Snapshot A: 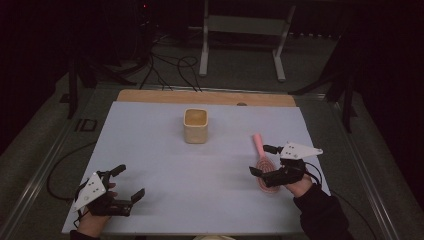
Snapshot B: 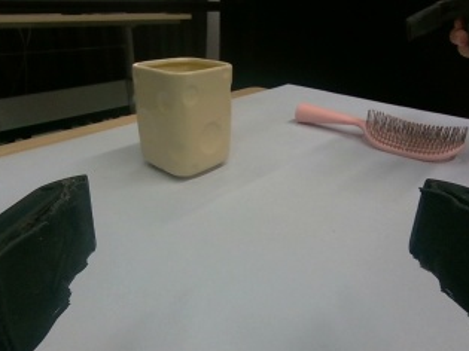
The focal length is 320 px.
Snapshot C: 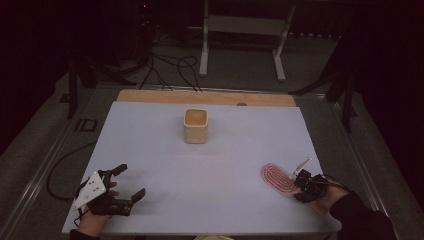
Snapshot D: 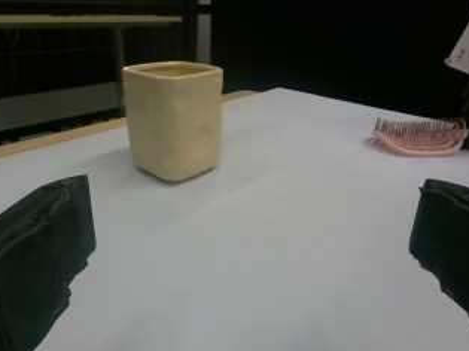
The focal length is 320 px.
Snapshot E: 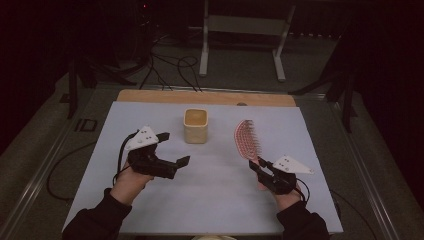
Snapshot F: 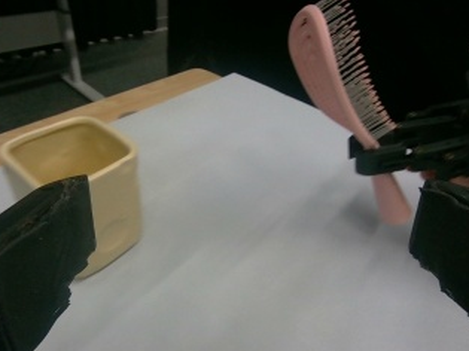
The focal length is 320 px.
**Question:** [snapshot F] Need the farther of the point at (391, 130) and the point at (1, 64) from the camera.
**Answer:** The point at (1, 64), by depth.

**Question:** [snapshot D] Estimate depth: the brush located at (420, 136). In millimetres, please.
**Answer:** Roughly 455 mm from the viewpoint.

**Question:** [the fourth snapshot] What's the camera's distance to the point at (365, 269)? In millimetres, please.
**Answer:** About 238 mm from the camera.

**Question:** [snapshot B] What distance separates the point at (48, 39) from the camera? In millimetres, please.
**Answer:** The camera is 1640 mm from the point at (48, 39).

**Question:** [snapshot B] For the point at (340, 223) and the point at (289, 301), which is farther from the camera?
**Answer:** That's the point at (340, 223).

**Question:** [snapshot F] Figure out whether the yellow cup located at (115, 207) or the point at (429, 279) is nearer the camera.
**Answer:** Pretty sure it's the yellow cup located at (115, 207).

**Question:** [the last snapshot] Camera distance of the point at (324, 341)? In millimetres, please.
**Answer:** About 271 mm.

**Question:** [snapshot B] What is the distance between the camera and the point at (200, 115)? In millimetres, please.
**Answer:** It's about 312 mm away.

